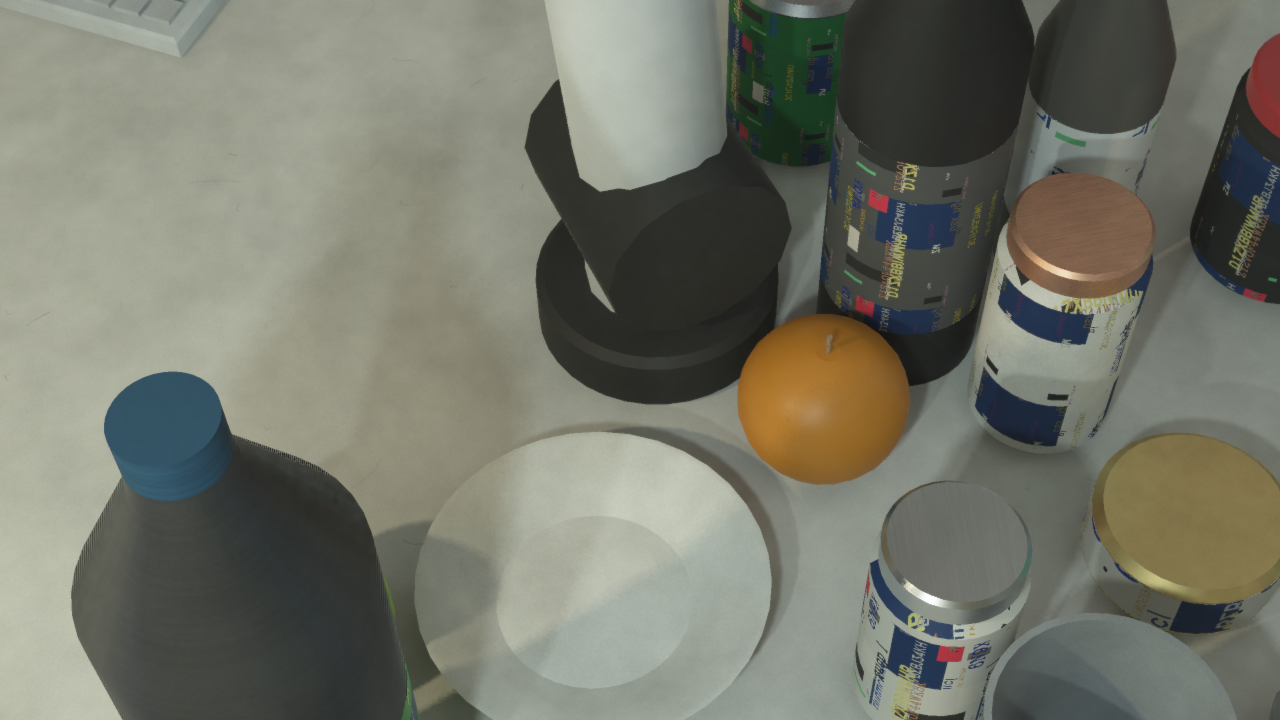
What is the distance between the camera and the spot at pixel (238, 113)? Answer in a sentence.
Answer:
Relative to the camera, the spot at pixel (238, 113) sits at a depth of 96.8 cm.
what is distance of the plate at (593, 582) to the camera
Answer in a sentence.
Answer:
The camera depth at the plate at (593, 582) is 78.8 cm.
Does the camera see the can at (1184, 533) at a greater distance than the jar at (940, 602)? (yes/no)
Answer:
Yes.
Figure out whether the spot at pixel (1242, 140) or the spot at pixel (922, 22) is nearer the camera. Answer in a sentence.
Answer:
Between the spot at pixel (922, 22) and the spot at pixel (1242, 140), the lens is nearest to the spot at pixel (922, 22).
